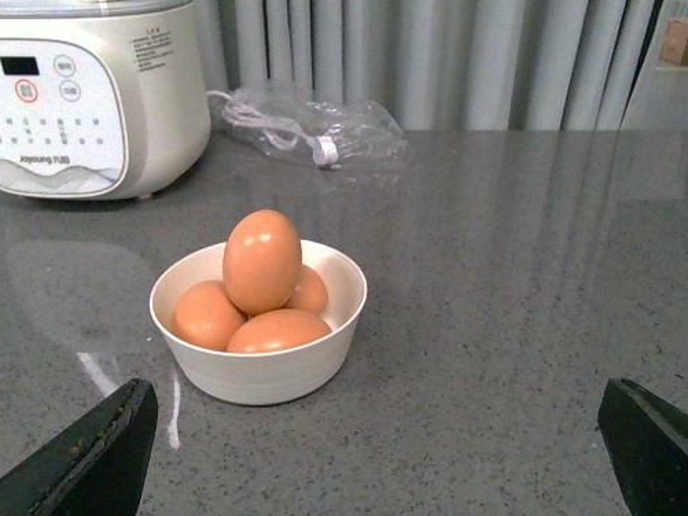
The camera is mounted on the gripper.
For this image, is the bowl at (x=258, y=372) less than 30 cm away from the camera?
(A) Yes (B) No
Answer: A
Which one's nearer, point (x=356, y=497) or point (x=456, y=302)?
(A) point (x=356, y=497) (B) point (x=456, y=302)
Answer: A
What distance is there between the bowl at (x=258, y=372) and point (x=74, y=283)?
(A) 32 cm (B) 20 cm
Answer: B
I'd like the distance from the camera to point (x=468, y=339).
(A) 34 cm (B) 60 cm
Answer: A
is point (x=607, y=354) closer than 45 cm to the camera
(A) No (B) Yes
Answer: B
